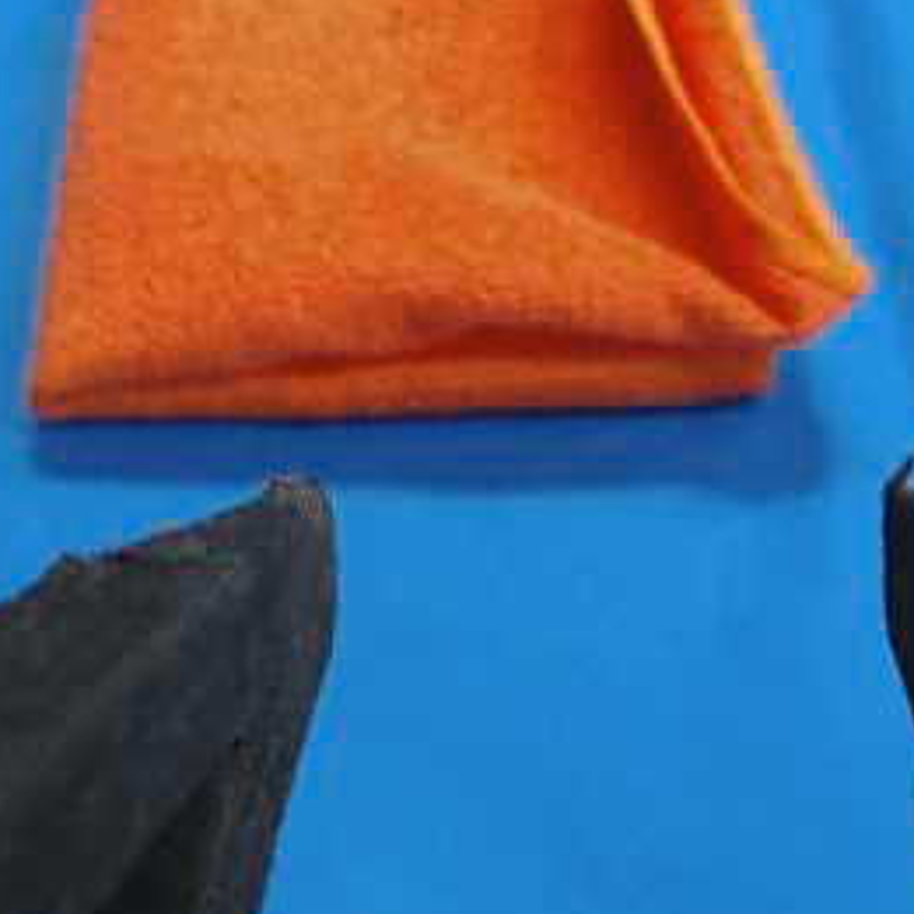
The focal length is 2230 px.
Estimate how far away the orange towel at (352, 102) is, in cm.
43.0
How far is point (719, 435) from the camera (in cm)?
41.0
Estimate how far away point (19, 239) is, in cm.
43.8
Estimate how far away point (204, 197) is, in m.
0.414
